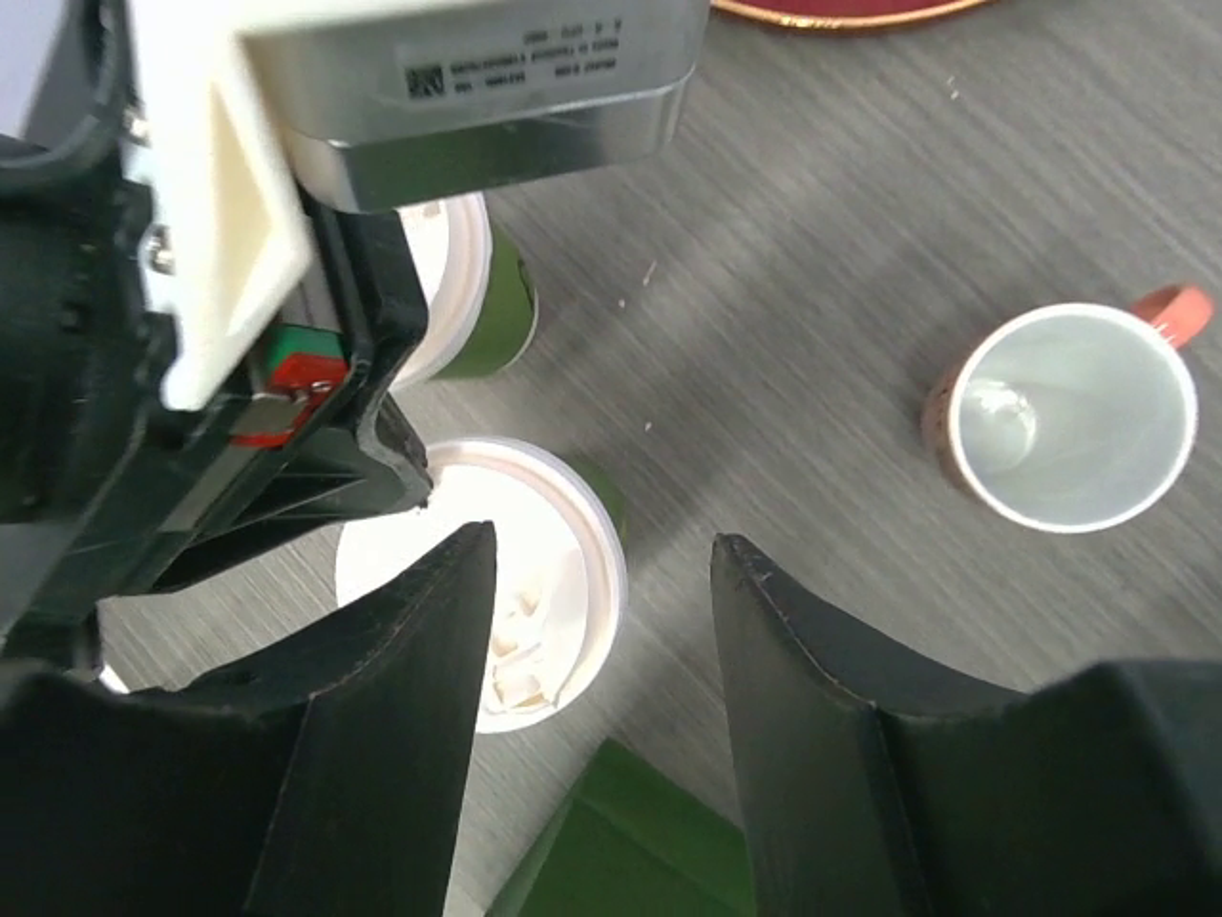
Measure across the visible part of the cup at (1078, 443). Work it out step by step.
Actual size ≈ 6.7 cm
Edge pixels: (1057, 306), (1092, 529)
Size in pixels = sqrt((1092 - 1057)^2 + (529 - 306)^2) = 226 px
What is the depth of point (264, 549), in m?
0.178
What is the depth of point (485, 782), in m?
0.348
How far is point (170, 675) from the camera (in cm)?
37.7
